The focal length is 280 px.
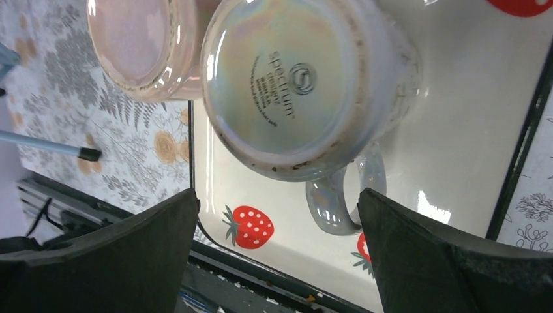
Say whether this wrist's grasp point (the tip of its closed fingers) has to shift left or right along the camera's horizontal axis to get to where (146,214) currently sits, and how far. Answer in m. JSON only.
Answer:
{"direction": "left", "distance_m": 0.049}

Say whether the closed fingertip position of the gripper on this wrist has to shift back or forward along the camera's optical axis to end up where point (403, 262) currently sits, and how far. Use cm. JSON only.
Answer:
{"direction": "back", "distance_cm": 5.3}

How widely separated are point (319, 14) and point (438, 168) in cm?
14.8

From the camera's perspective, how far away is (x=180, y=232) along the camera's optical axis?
123 millimetres

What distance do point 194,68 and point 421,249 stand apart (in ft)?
0.42

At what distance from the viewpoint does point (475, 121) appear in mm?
176

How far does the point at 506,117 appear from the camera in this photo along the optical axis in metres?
0.17

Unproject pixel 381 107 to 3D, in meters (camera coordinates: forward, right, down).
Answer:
(0.099, 0.036, -0.018)

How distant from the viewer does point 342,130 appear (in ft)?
0.33

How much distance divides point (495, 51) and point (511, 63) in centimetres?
1.1

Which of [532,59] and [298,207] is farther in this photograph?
[298,207]

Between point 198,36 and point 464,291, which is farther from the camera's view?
point 198,36

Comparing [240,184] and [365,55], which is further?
[240,184]

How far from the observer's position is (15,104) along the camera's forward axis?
21.00 inches

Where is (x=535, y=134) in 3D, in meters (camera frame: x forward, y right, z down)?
(0.166, 0.152, -0.015)

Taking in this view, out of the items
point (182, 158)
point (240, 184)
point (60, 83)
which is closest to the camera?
point (240, 184)

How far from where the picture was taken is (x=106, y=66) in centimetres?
16.2

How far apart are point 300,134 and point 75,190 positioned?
0.54 meters

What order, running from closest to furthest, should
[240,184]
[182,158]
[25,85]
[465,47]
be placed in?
[465,47]
[240,184]
[182,158]
[25,85]

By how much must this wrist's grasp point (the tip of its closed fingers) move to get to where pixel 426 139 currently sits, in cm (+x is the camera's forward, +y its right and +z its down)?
(4.3, 10.2, -3.2)

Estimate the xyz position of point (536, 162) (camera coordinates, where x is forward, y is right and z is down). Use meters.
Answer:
(0.169, 0.156, 0.001)

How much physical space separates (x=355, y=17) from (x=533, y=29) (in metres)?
0.13

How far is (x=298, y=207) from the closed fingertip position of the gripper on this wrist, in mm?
114

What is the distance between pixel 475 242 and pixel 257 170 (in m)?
0.08

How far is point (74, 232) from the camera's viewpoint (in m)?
0.47

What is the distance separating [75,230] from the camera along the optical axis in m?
0.48

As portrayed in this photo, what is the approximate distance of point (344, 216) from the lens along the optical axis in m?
0.15
